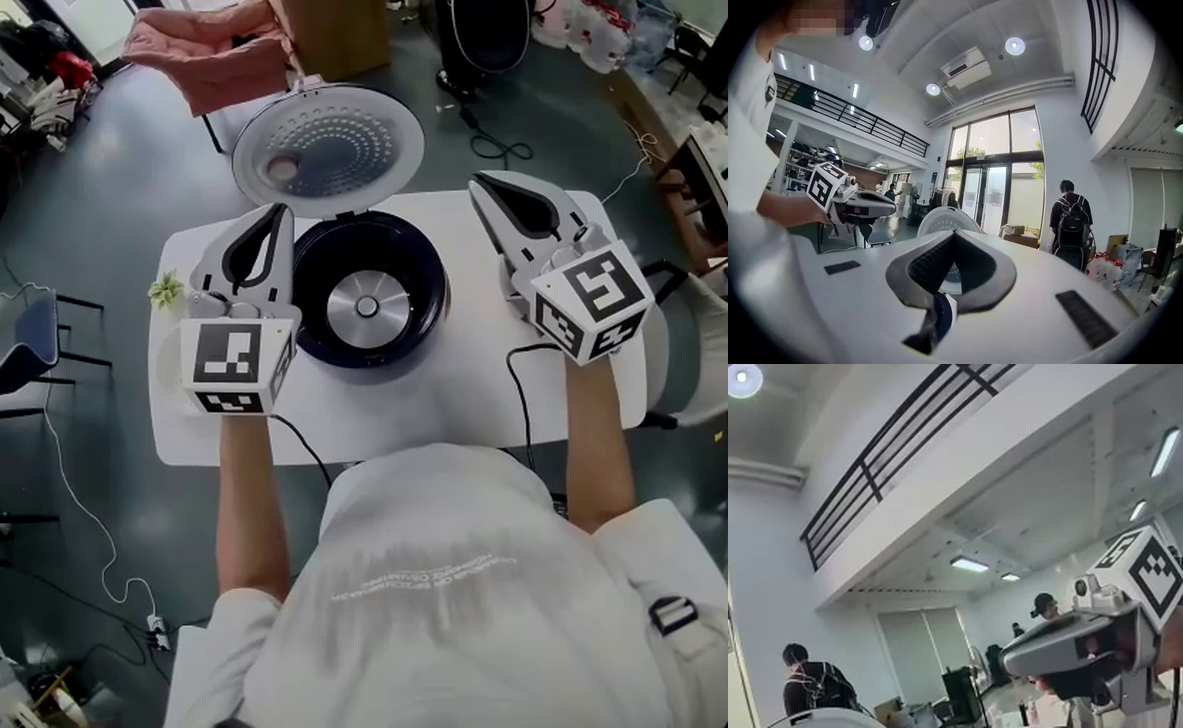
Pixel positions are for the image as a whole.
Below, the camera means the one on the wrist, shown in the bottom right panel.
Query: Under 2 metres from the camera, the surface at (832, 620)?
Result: no
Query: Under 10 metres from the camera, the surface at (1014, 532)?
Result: yes
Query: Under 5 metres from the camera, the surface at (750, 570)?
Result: yes
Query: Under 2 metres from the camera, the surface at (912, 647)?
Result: no
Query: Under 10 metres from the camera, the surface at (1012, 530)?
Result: yes
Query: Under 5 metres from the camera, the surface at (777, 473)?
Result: yes
